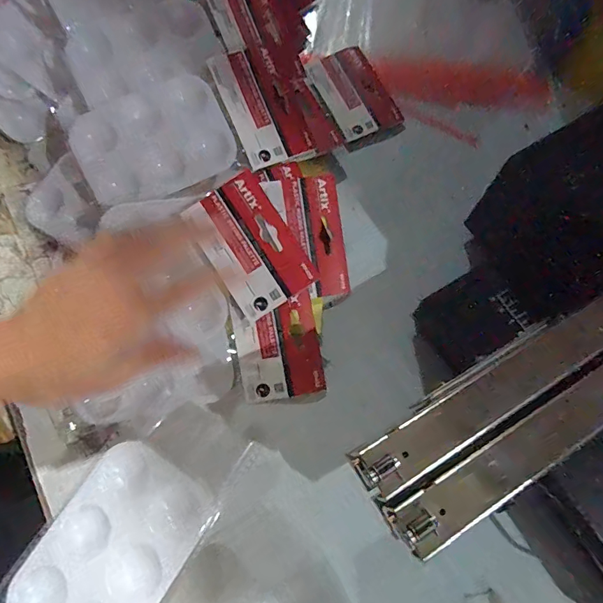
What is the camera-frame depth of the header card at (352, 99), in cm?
41.1
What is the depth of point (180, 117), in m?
0.349
